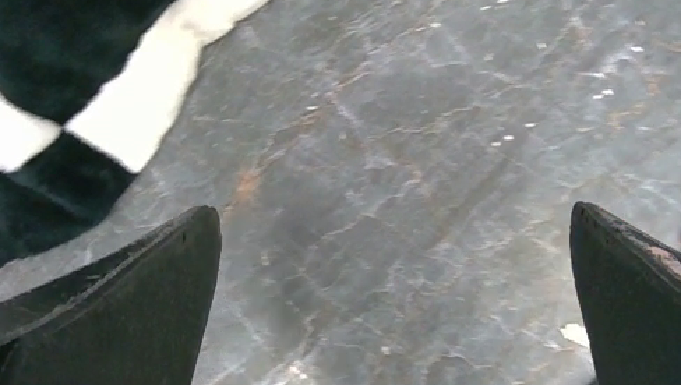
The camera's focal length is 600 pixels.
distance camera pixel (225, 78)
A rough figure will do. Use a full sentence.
From the viewpoint of this photo, pixel (225, 78) is 314 mm away.
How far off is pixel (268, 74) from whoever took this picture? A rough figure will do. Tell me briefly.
The picture puts pixel (268, 74) at a depth of 313 mm.
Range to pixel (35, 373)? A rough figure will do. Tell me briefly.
From the lens, pixel (35, 373) is about 80 mm away.
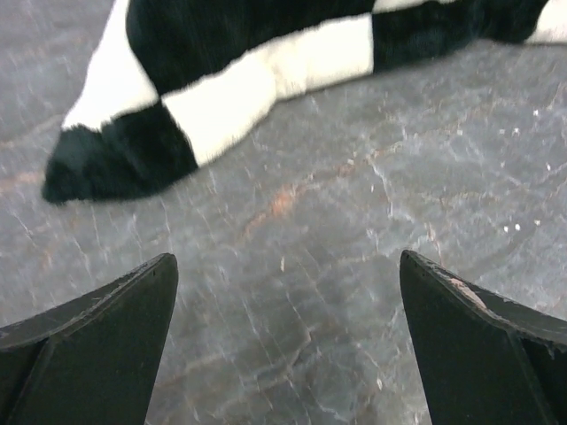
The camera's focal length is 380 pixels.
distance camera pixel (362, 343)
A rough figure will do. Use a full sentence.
From the viewpoint of this photo, pixel (362, 343) is 179 mm away.
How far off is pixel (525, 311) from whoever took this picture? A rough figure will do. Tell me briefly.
The picture puts pixel (525, 311) at a depth of 88 mm.
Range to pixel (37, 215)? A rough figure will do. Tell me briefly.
From the lens, pixel (37, 215) is about 205 mm away.
